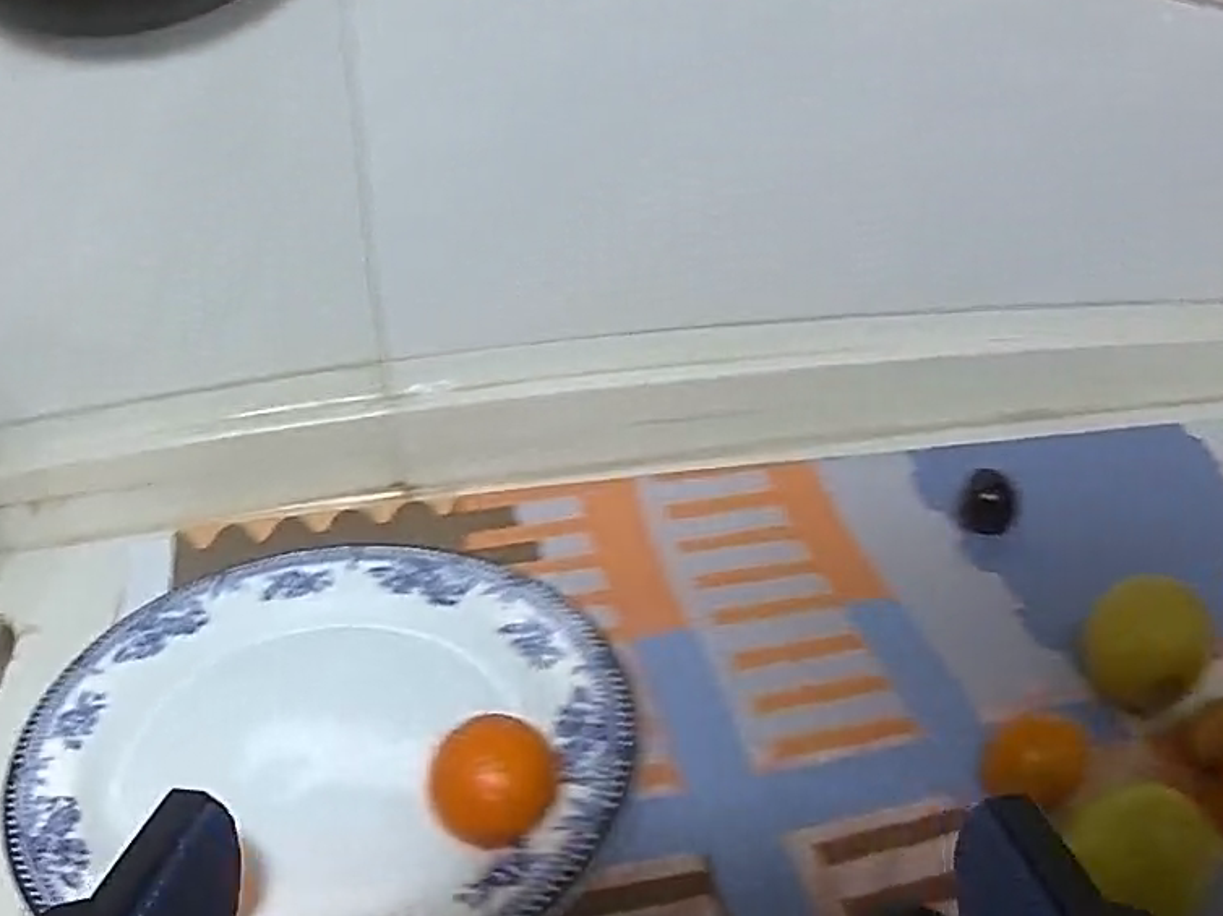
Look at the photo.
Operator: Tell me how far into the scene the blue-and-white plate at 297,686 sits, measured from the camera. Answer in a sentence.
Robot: The camera is 14.0 inches from the blue-and-white plate at 297,686.
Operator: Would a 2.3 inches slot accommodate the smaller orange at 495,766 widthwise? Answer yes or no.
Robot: yes
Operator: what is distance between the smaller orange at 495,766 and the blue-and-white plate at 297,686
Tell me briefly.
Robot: Close to 4.4 inches.
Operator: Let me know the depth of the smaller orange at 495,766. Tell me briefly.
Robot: Approximately 11.0 inches.
